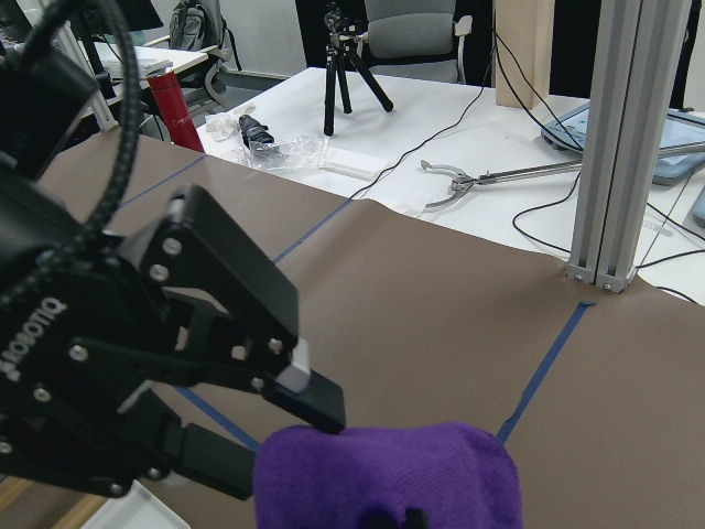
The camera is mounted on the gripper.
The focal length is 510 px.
Measured in 3D, the distance from point x=349, y=337 to point x=242, y=375 is 41.8 centimetres.
Measured in 3D, the distance from point x=194, y=355 to point x=400, y=38 is 252.6 centimetres.
Measured in 3D, the distance from point x=513, y=447 to point x=127, y=498 is 37.2 centimetres.
Point x=194, y=355 appears at a camera distance of 19.2 centimetres.
Along the camera's viewing axis, point x=349, y=337 is 60.6 centimetres out.
